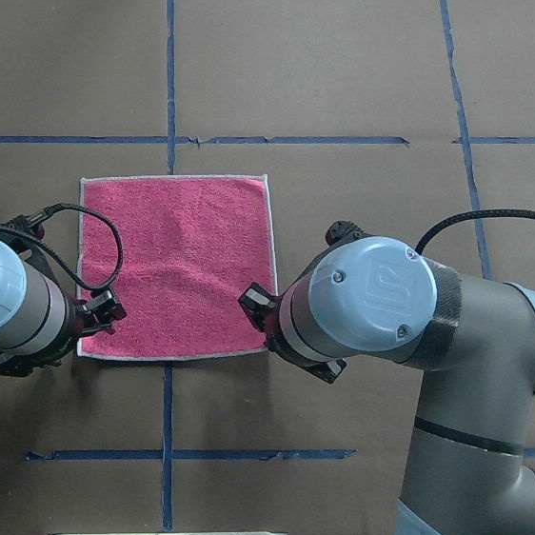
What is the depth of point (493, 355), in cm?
46.2
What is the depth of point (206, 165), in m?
0.886
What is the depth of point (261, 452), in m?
0.760
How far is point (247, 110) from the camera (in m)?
0.919
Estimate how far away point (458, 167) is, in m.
0.889
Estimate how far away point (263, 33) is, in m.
0.962
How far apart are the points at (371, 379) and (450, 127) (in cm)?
36.3
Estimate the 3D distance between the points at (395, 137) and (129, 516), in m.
0.583
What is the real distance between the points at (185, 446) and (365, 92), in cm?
53.1
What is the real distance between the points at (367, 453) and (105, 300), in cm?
35.3
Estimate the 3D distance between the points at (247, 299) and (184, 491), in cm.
23.9
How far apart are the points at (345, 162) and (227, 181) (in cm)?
16.1
